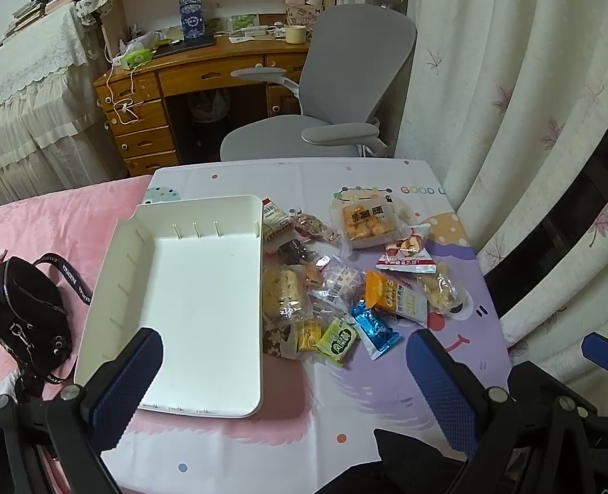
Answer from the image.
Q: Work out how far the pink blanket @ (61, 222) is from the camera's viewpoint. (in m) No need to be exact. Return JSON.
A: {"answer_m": 0.68}
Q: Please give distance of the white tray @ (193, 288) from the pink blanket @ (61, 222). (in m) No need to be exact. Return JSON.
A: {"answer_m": 0.64}
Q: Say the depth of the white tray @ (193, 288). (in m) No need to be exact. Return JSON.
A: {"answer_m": 0.44}
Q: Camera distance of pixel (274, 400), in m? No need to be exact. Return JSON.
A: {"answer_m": 0.34}
